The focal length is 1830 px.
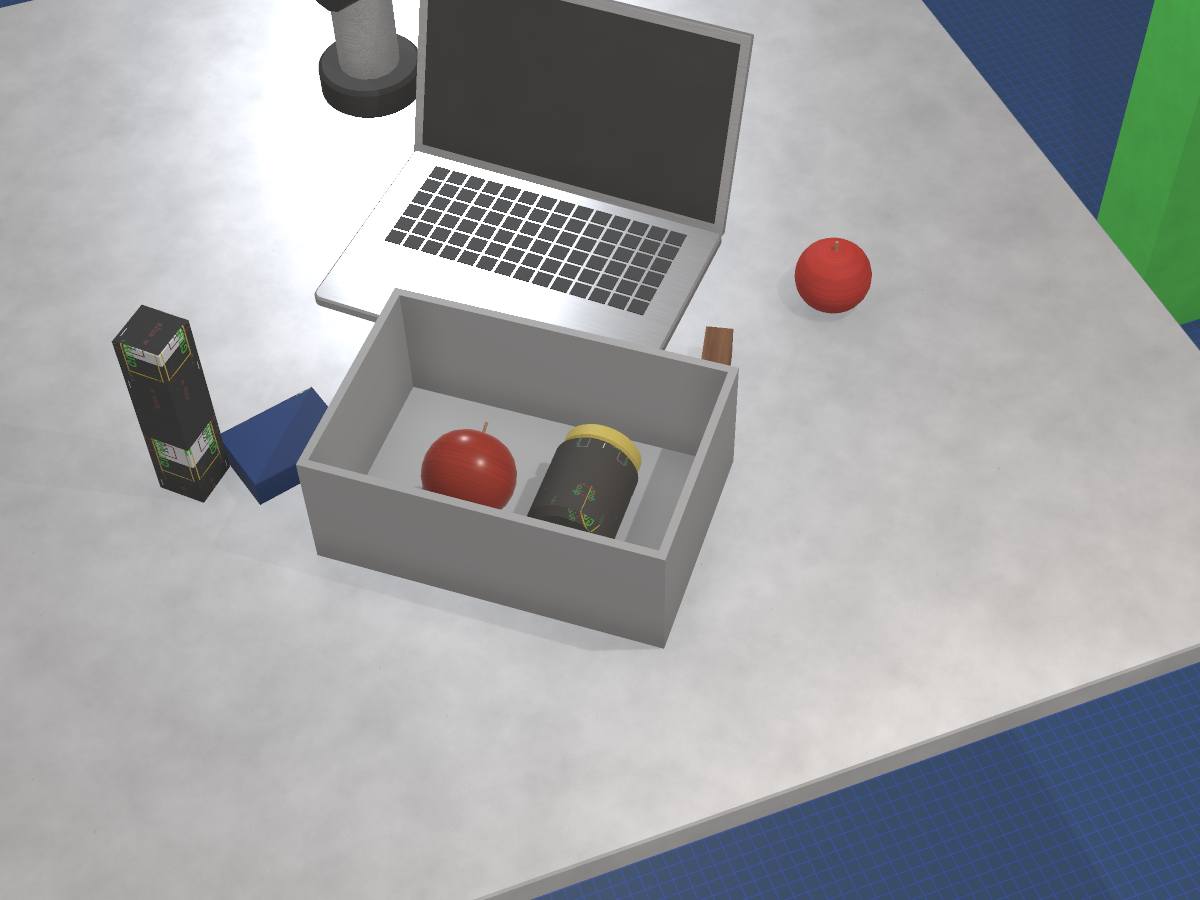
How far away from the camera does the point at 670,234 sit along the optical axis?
5.650 feet

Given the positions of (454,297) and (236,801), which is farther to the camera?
(454,297)

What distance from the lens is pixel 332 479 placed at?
141.7 centimetres

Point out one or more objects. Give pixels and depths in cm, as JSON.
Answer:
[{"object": "box", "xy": [273, 444], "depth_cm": 155.1}, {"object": "laptop", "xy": [558, 167], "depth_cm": 175.2}]

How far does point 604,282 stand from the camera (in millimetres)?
1684

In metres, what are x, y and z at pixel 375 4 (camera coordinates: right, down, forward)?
(-0.218, -0.433, 1.775)

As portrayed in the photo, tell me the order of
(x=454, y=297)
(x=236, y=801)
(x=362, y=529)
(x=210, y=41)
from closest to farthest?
(x=236, y=801), (x=362, y=529), (x=454, y=297), (x=210, y=41)

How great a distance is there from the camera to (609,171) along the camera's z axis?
1.732 meters

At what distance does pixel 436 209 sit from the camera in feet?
5.746

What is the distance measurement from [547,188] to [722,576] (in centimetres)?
47.6

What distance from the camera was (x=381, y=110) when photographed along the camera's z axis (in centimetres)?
184.5

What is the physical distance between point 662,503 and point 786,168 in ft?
1.427

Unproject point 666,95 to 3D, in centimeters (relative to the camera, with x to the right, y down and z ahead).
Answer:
(6.1, -32.4, 166.8)

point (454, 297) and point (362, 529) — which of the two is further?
point (454, 297)

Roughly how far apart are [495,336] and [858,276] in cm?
33.8

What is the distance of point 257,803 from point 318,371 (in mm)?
431

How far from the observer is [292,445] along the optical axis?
1.550 meters

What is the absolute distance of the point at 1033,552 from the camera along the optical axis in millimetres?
1498
